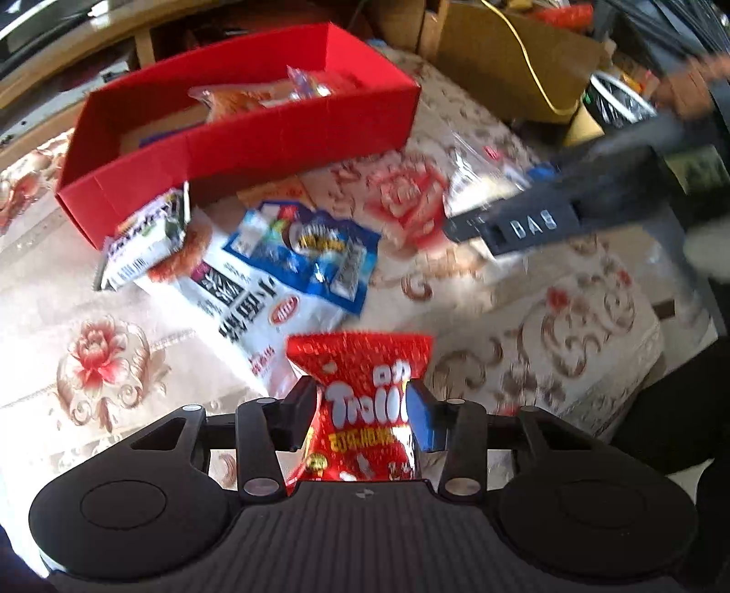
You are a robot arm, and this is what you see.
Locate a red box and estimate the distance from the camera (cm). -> <291, 137>, 22.0 cm
